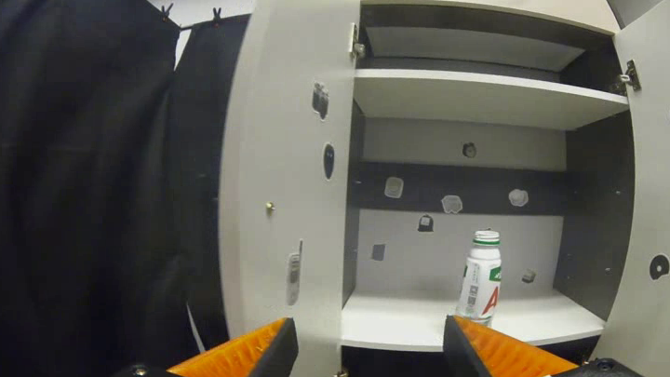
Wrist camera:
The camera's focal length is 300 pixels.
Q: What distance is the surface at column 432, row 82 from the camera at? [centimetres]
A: 39.7 centimetres
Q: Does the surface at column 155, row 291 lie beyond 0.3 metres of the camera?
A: Yep
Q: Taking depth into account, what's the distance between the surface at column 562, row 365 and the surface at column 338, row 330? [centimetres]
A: 34.1 centimetres
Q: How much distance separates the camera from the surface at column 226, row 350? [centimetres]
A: 11.0 centimetres
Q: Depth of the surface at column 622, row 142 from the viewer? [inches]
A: 12.5 inches
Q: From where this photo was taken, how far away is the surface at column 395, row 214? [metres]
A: 0.629 metres
